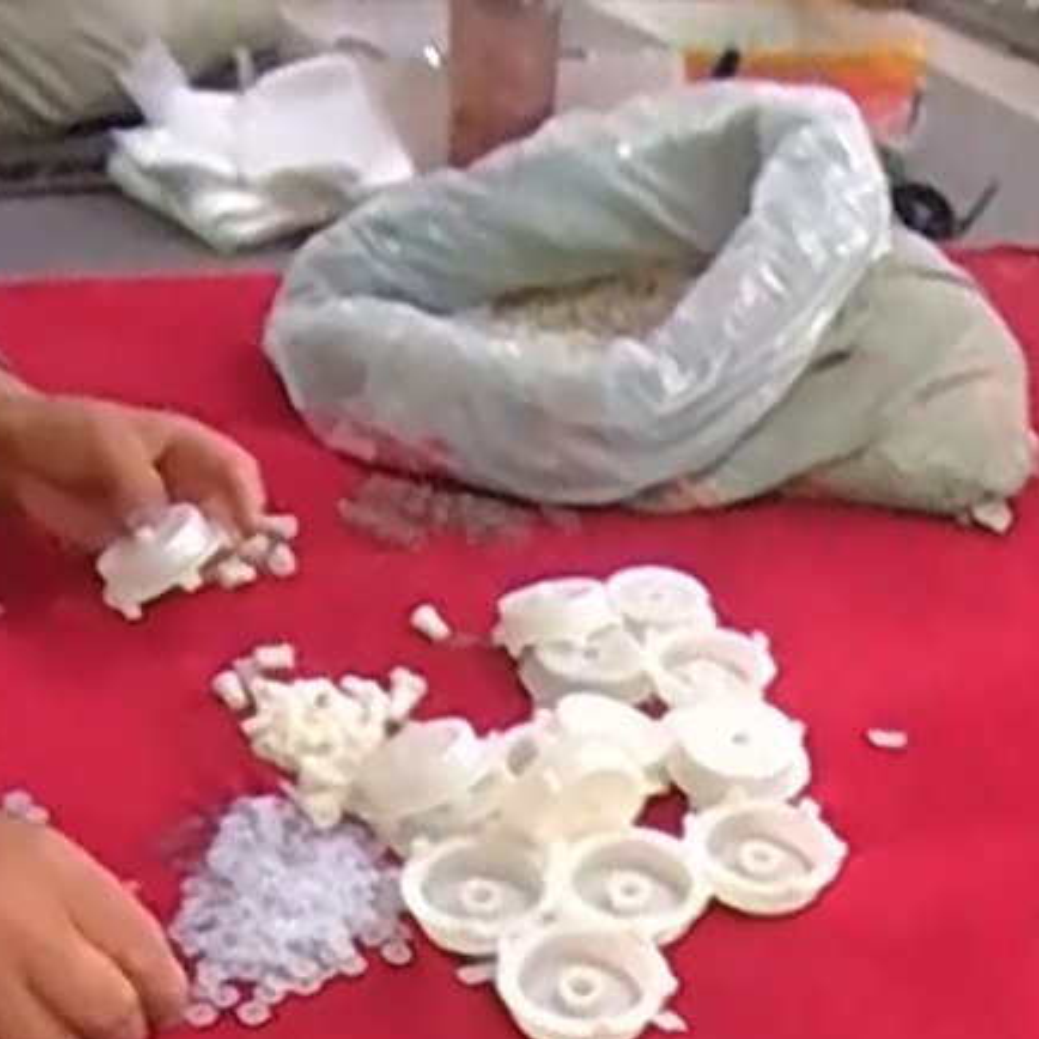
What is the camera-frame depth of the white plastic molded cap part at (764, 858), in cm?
67.4
